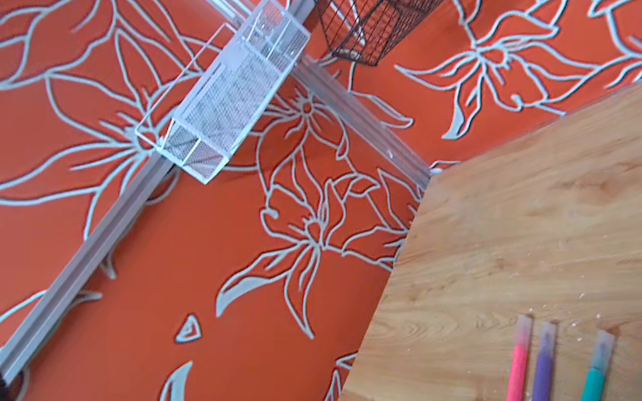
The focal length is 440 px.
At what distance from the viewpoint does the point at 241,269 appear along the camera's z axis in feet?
2.50

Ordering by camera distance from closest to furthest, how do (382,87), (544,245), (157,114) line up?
1. (544,245)
2. (157,114)
3. (382,87)

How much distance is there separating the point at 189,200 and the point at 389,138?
404 mm

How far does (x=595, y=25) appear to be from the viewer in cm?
53.0

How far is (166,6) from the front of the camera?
816 millimetres

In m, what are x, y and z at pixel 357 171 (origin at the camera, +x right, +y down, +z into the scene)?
(0.083, -0.053, 0.898)

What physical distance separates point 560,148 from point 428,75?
0.26 m

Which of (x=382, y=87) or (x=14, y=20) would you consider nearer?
(x=14, y=20)

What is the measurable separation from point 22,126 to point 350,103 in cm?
51.0

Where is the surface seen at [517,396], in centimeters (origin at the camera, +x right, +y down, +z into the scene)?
(19.8, 18.5, 39.9)

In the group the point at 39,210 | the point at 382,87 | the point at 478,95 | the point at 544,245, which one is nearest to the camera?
the point at 544,245

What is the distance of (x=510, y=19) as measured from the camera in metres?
0.59

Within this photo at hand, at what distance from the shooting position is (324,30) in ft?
2.49

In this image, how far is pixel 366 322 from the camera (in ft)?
2.73

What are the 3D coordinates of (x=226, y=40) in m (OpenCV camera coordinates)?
(-0.156, -0.264, 0.845)

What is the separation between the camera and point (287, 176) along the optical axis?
832 mm

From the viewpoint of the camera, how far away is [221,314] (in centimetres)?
73.2

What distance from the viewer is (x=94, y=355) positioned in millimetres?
656

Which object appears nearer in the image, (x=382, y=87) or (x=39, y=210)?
(x=39, y=210)

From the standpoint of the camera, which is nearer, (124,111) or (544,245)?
(544,245)

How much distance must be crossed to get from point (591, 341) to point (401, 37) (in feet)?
1.31

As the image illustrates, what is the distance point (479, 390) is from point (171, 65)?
671 millimetres

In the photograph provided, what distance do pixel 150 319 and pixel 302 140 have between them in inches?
15.12
